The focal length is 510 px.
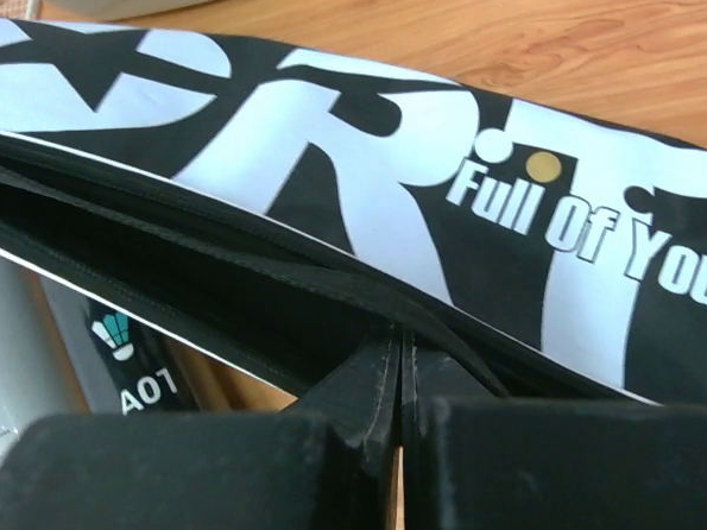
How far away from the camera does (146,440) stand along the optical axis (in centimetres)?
3.5

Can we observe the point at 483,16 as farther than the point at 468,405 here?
Yes

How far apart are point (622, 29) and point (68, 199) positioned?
0.28 metres

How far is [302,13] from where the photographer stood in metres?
0.37

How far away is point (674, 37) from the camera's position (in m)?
0.26

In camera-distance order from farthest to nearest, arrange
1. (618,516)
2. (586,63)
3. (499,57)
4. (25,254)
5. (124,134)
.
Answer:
(499,57) > (586,63) > (124,134) > (25,254) > (618,516)

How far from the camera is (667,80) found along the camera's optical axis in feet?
0.83

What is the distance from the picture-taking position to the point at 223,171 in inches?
6.36

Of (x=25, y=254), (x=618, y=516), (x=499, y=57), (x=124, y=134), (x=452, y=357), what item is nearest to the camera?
(x=618, y=516)

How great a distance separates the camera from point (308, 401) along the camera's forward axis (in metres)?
0.09

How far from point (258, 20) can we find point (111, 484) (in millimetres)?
406

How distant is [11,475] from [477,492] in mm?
30

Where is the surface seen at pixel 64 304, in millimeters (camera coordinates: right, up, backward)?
(-166, -23, -312)

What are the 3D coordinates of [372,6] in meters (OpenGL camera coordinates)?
(0.014, 0.176, -0.345)

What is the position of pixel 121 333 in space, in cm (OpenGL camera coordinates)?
(-12.5, -3.7, -29.0)

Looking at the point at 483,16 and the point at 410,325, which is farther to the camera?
the point at 483,16

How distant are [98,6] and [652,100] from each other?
41.1cm

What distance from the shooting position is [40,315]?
36.7 centimetres

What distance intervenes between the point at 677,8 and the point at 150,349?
34.3 centimetres

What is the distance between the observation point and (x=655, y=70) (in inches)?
10.12

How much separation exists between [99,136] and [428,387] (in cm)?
13.2

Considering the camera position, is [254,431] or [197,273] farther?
[197,273]

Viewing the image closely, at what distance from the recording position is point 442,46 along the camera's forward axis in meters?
0.32
